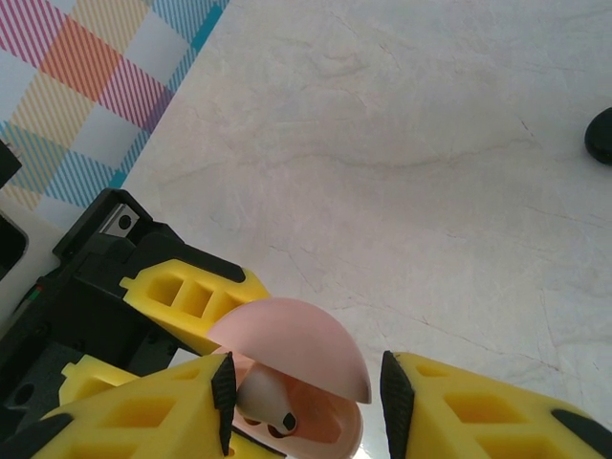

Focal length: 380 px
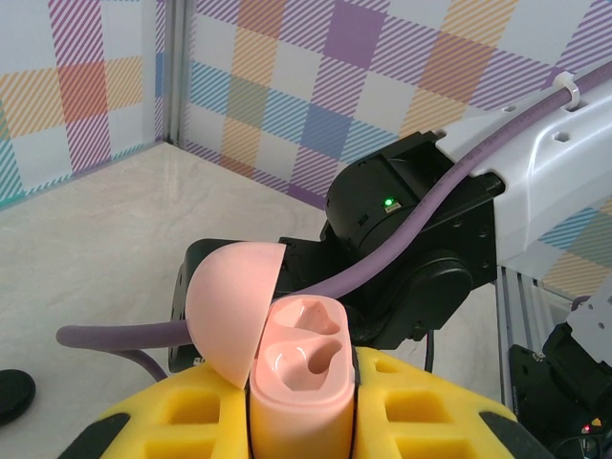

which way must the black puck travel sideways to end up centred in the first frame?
left
